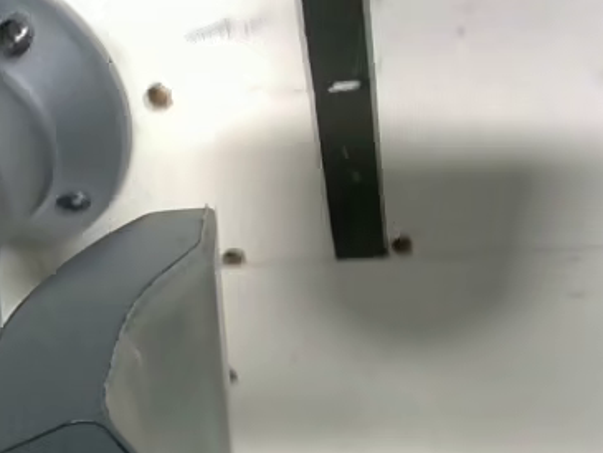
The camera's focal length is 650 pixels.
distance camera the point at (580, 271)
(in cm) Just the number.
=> 24.8
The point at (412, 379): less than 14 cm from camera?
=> No
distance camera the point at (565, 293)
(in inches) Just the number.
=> 10.0
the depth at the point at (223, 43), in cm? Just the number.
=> 21.1
